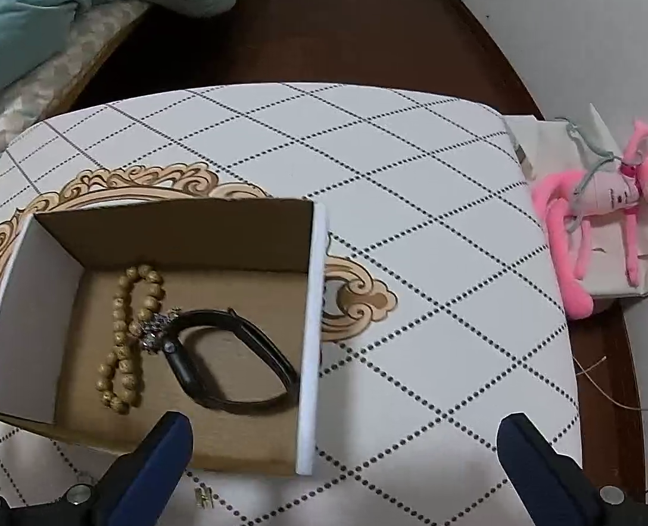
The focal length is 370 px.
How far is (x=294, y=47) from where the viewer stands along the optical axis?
1.158 metres

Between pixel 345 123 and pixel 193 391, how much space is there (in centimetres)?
24.2

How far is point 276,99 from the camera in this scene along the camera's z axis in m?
0.316

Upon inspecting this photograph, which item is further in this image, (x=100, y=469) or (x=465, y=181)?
(x=465, y=181)

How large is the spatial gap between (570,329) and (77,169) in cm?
89.4

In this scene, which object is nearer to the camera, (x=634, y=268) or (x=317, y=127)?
(x=317, y=127)

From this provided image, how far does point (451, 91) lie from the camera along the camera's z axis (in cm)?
107.0

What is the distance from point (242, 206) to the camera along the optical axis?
0.175 meters

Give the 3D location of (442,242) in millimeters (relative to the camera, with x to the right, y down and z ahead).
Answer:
(81, -15, 246)

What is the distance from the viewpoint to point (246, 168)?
0.274 meters

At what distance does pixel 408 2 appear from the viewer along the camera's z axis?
1.459 m

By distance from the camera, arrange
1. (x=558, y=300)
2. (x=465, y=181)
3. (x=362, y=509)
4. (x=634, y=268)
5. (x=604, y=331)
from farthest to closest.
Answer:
(x=604, y=331) → (x=634, y=268) → (x=465, y=181) → (x=558, y=300) → (x=362, y=509)

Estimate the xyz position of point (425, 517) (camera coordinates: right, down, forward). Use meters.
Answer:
(0.055, 0.139, 0.162)

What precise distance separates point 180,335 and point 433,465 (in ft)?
0.548

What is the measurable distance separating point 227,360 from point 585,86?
1008mm

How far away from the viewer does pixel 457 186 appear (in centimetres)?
27.1

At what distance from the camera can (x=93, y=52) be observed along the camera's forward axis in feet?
1.585

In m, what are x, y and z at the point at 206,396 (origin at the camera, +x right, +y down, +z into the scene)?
(-0.060, 0.065, 0.169)

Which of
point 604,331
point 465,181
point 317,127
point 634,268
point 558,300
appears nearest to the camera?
point 558,300

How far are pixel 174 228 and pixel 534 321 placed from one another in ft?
0.766

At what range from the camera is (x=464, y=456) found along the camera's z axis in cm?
17.8

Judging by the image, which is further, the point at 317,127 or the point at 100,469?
the point at 317,127

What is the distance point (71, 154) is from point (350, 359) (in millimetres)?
326
